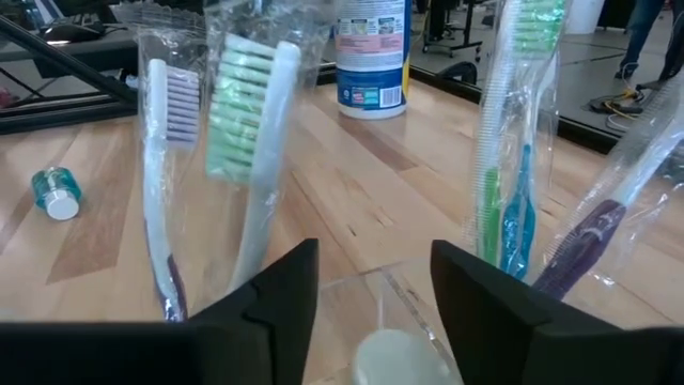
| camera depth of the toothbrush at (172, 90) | 11.7 cm |
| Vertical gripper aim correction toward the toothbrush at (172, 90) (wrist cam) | Up |
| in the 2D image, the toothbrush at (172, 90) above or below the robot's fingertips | Above |
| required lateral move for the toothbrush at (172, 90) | Left |
